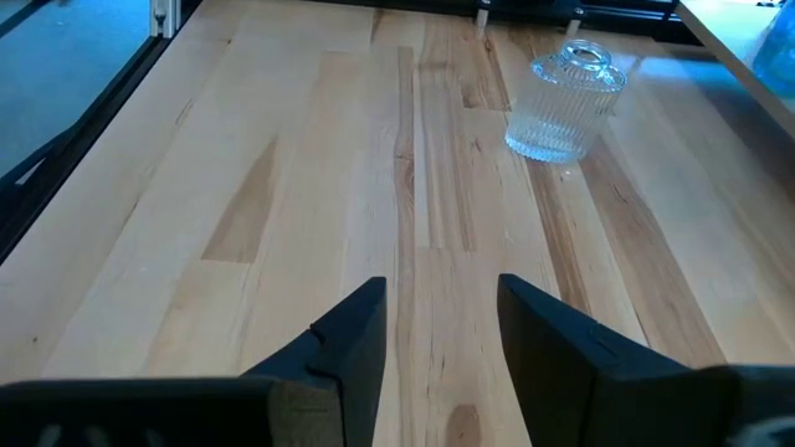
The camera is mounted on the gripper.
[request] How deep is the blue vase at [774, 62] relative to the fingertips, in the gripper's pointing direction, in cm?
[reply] 27.1cm
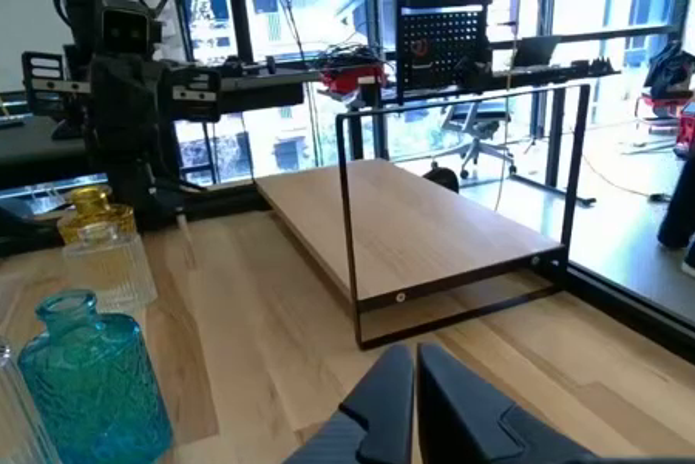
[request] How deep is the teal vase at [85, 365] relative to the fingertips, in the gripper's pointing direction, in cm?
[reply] 13.4cm
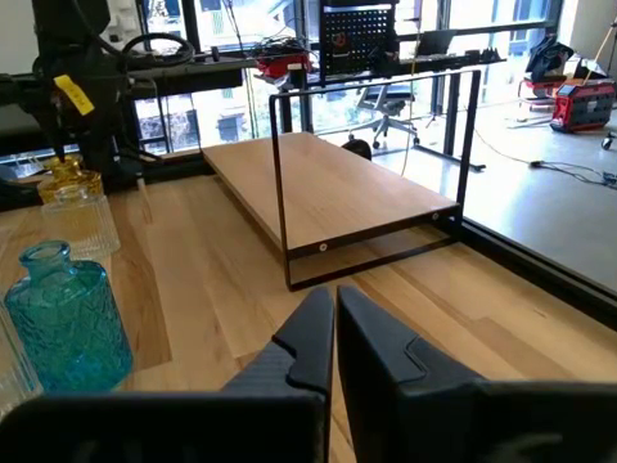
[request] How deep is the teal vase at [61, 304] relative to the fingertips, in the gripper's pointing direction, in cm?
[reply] 13.4cm
